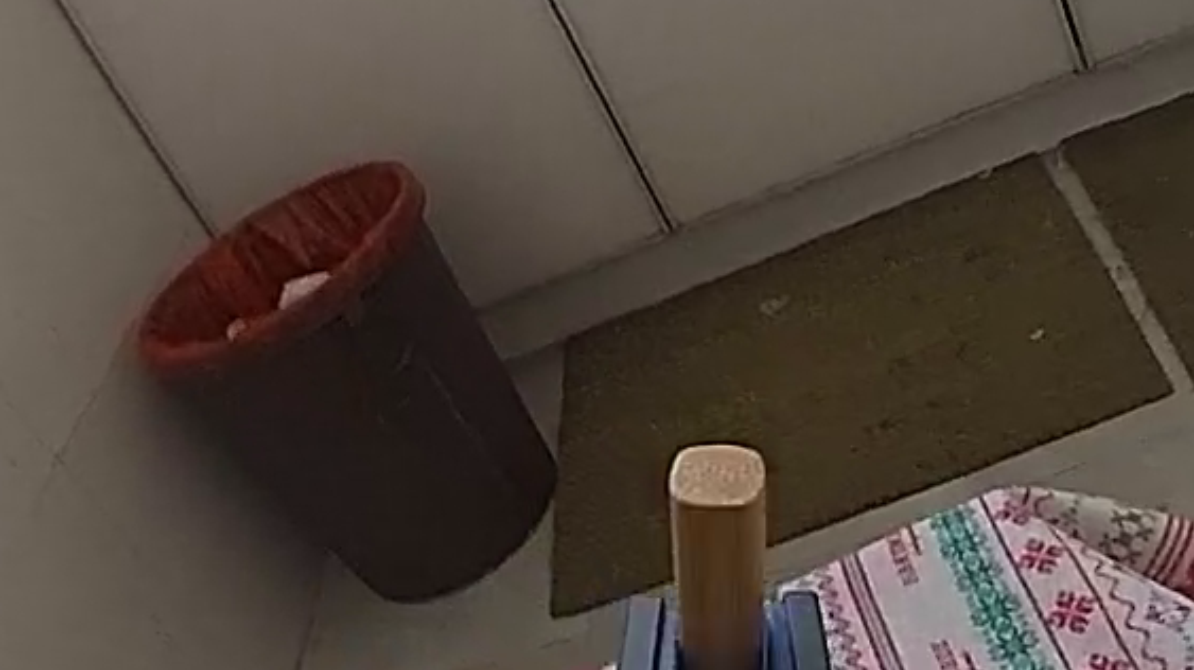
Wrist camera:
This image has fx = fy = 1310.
For the red-rimmed bin @ [319, 329] versus the cloth @ [1095, 656] in the camera frame, the vertical direction is up.
Horizontal centring requires the cloth @ [1095, 656] to move toward the left.
In the frame, the cloth @ [1095, 656] relative to the red-rimmed bin @ [319, 329] is on the right.
Judged by distance to the camera, the red-rimmed bin @ [319, 329] versus the cloth @ [1095, 656] is farther.
